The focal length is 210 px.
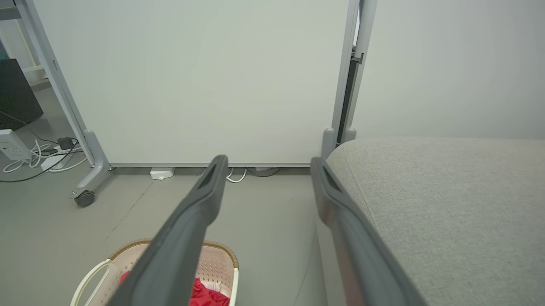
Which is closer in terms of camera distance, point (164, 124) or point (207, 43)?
point (207, 43)

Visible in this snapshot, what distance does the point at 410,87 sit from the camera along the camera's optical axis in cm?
68.0

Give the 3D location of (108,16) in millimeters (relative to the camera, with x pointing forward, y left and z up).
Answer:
(596, 484, 409)

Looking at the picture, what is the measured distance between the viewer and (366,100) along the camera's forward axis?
714 mm

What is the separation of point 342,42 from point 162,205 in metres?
0.839

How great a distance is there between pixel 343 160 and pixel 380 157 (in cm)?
7.3

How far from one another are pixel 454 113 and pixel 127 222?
122.2 cm

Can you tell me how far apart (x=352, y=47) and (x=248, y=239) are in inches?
26.85

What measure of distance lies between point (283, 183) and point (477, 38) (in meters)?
0.798

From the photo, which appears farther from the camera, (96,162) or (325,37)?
(96,162)

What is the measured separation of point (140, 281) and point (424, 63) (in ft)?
2.779

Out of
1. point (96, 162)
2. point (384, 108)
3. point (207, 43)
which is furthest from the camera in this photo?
point (96, 162)

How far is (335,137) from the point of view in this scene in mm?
795

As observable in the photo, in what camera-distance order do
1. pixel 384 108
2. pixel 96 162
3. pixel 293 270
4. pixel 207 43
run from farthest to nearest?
pixel 96 162, pixel 384 108, pixel 207 43, pixel 293 270

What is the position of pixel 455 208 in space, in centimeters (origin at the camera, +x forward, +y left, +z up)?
(27.0, -25.3, -7.6)

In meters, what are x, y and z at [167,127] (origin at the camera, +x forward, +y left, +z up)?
(0.787, 0.392, 0.094)

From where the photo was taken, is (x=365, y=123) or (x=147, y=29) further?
(x=365, y=123)

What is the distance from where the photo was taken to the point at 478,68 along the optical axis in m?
0.632

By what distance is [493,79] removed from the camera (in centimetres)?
64.6

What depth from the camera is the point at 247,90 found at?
705 mm

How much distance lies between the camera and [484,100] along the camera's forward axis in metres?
0.688

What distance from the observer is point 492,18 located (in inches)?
21.74

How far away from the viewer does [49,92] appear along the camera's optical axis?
6.976ft
